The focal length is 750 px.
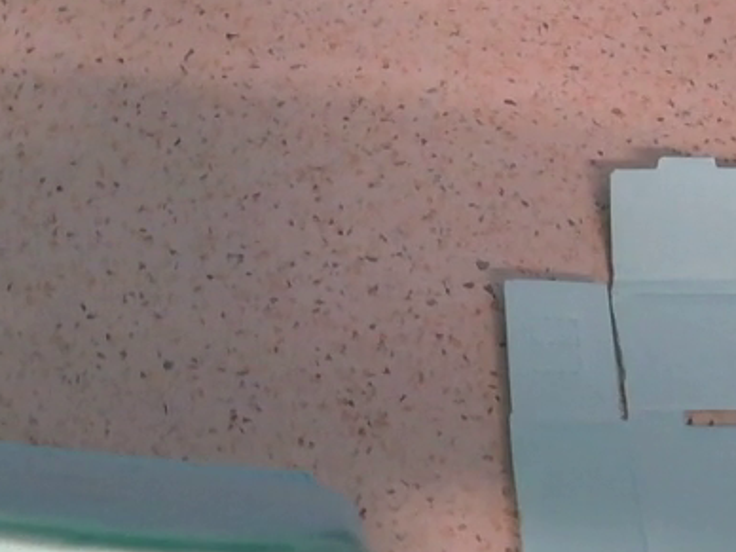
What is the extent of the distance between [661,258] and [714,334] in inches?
1.18

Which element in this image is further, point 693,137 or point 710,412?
point 693,137

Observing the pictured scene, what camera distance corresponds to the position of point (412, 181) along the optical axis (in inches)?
10.65

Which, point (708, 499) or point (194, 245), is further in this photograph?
point (194, 245)

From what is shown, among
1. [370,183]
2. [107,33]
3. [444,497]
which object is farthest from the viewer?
[107,33]

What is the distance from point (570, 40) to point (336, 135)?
102 millimetres

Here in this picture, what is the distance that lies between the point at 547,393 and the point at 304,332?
0.079m

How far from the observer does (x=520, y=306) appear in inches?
9.58

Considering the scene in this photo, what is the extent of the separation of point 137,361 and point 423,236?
0.347ft

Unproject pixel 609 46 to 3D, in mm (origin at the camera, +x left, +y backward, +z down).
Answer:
(-93, -303, -89)

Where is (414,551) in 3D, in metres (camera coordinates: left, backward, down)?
(-0.014, -0.216, 0.081)

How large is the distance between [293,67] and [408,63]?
0.044m

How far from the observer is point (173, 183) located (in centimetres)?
26.4

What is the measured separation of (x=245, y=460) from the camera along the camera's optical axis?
0.224m

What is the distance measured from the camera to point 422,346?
244 millimetres

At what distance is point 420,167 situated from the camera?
0.273 metres

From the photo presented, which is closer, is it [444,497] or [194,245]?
[444,497]

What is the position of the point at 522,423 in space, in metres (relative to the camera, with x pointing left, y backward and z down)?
(-0.047, -0.231, 0.046)

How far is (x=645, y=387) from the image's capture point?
241 mm

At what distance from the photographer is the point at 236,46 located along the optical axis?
292mm

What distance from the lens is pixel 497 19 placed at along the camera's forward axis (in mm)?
306

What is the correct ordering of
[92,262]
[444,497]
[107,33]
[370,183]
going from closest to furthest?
[444,497] < [92,262] < [370,183] < [107,33]

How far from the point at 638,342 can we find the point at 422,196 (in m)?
0.087
